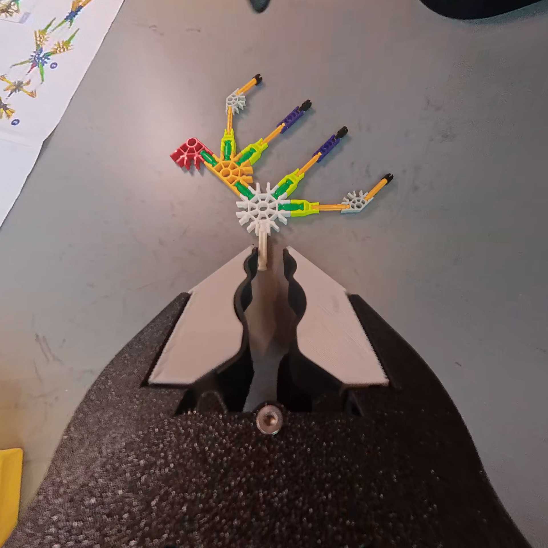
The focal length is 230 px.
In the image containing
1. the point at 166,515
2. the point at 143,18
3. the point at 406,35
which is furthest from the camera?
the point at 143,18

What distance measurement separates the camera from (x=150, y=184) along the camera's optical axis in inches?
6.81

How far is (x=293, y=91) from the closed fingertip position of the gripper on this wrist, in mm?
134

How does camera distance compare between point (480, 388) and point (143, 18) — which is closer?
point (480, 388)

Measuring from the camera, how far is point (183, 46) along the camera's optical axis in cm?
19.8

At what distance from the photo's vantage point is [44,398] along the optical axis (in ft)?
0.48

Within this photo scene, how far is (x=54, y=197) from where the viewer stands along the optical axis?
176mm

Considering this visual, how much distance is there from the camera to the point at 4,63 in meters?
0.20

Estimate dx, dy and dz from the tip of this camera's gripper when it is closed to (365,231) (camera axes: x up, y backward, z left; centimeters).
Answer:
(1.4, -0.3, -6.2)

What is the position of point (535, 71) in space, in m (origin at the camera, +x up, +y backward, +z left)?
(0.150, -0.171, -0.194)

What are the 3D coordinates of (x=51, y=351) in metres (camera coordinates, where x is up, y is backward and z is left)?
(-0.051, -0.152, 0.147)

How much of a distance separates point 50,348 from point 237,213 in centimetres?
15.3

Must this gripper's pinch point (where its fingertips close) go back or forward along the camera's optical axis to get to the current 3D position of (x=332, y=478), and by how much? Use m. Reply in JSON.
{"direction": "back", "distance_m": 0.109}

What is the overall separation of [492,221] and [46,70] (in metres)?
0.38

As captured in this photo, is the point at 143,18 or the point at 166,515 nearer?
the point at 166,515

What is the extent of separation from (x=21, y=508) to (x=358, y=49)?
1.266ft

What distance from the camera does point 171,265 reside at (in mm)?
159

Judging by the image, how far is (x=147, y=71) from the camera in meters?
0.19

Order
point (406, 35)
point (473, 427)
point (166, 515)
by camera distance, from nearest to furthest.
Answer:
point (166, 515) → point (473, 427) → point (406, 35)

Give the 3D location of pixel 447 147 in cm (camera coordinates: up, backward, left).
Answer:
(9.0, -16.3, -12.4)

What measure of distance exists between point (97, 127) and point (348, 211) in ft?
0.69

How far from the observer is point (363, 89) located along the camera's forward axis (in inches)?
7.00

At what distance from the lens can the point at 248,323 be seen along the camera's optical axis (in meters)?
0.15

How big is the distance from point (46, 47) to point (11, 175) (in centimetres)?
12.8

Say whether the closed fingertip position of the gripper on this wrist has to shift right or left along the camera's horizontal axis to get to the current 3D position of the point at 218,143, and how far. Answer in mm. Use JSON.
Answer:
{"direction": "left", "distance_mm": 43}

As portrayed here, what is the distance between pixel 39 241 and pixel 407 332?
26.2 centimetres

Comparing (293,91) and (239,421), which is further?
(293,91)
